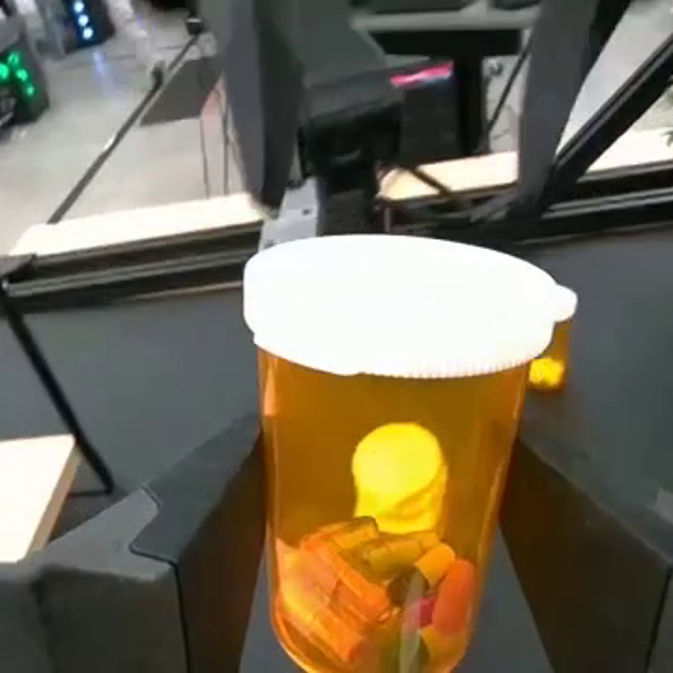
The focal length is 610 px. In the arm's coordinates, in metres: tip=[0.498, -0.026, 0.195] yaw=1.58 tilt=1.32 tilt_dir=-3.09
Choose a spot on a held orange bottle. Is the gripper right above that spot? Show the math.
Held orange bottle: pixel (395, 479)
Going straight down, the gripper lands at: (377, 448)
Offset right in the image ≈ 0.003 m
Offset up in the image ≈ -0.024 m
Image right, in the arm's axes = (cos(yaw), sin(yaw)) = (cos(1.58), sin(1.58)) = (-0.009, 1.000)
Image up, in the arm's axes = (-sin(yaw), cos(yaw)) = (-1.000, -0.009)
Move = offset right × image right + offset up × image up = 0.003 × (-0.009, 1.000) + (-0.024) × (-1.000, -0.009) = (0.024, 0.003) m
New position = tip + move = (0.498, -0.026) + (0.024, 0.003) = (0.522, -0.023) m
Distance to move = √(0.024² + 0.003²) = 0.024 m
Lined up (within 0.02 m)? 0.024 ≥ 0.02, so no
